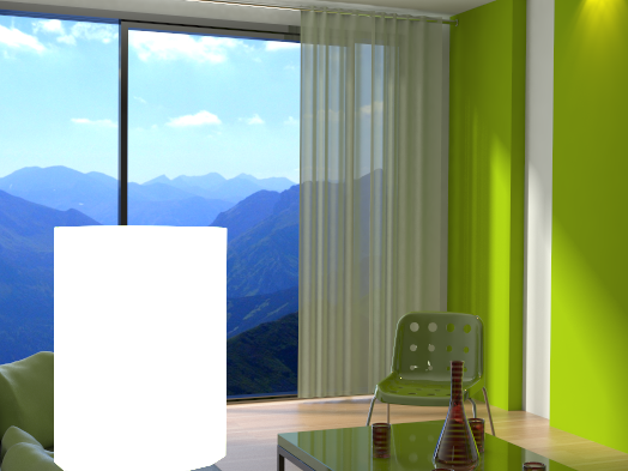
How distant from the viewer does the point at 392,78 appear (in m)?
7.16

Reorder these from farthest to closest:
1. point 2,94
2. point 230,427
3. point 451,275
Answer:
point 2,94
point 451,275
point 230,427

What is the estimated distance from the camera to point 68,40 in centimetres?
1268

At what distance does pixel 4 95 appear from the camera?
40.8ft

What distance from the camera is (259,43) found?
1306cm

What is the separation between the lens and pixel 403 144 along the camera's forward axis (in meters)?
7.21

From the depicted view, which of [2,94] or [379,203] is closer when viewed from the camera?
[379,203]

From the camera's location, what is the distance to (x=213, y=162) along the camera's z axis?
13079 mm

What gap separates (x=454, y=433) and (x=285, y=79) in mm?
9781

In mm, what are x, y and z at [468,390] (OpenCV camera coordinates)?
(712, 716, 4881)

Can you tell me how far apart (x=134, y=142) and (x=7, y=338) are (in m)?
2.68

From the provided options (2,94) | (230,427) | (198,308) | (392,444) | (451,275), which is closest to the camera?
(198,308)

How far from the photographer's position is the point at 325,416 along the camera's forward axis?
655cm

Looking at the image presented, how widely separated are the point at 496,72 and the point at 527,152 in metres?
0.59

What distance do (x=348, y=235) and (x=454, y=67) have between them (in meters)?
1.42

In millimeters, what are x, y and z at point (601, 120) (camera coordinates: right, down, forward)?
(1563, -629, 5673)

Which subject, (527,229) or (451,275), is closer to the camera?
(527,229)

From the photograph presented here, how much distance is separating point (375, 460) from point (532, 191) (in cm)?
307

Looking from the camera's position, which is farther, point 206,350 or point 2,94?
point 2,94

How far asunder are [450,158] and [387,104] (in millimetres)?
623

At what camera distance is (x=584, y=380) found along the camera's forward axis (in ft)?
19.2

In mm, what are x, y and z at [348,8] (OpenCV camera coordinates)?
(232, -1530, 7187)

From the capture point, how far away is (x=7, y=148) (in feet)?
40.9
